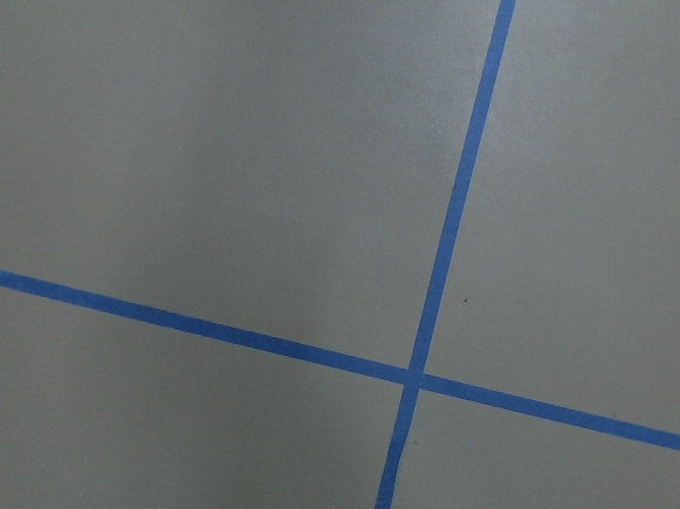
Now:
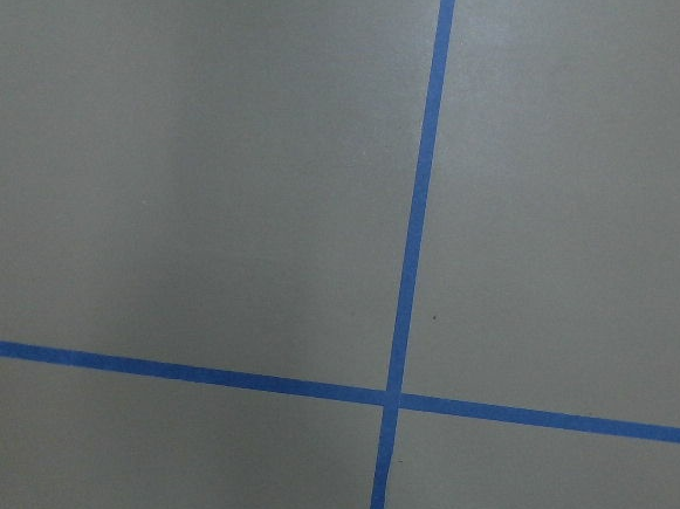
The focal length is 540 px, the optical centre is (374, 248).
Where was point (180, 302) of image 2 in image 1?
[206, 255]
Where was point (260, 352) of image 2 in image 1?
[283, 315]
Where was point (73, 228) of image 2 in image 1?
[103, 166]
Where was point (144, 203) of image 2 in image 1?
[179, 148]
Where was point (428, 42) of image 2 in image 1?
[490, 15]
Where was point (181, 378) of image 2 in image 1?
[200, 333]
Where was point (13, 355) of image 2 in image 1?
[29, 289]
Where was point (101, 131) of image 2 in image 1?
[142, 69]
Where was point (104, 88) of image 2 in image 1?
[150, 24]
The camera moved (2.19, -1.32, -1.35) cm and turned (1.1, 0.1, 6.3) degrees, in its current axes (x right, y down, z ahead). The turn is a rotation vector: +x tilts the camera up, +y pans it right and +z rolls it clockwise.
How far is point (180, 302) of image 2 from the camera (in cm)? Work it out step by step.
In image 1: (206, 255)
Lens distortion: small
Without the rotation = (206, 255) rotated by (-1.1, -0.1, -6.3) degrees = (207, 284)
Shift in x = 207 - 180 = 27 px
Pixels from centre = 207 - 374 = -167 px
Depth = (focal length * move right - pixels from centre * move ahead) / shift = (540 * 2.19 - (-167) * (-1.35)) / 27 = (1182.6 - 225.45) / 27 = 957.15 / 27 = 35.4 cm
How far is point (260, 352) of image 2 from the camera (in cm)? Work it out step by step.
In image 1: (283, 315)
Lens distortion: small
Without the rotation = (283, 315) rotated by (-1.1, -0.1, -6.3) degrees = (290, 335)
Shift in x = 290 - 260 = 30 px
Pixels from centre = 290 - 374 = -84 px
Depth = (focal length * move right - pixels from centre * move ahead) / shift = (540 * 2.19 - (-84) * (-1.35)) / 30 = (1182.6 - 113.4) / 30 = 1069.2 / 30 = 35.6 cm
